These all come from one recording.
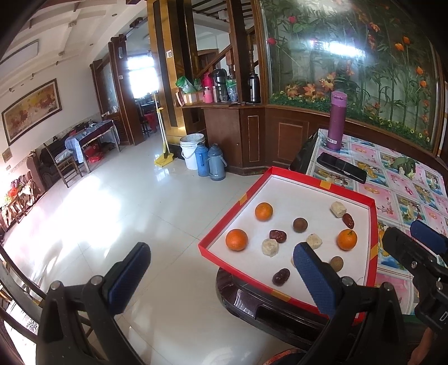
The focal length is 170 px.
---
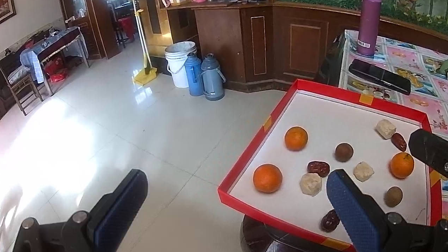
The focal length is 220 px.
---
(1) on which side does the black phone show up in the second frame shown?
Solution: right
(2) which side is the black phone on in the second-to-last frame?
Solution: right
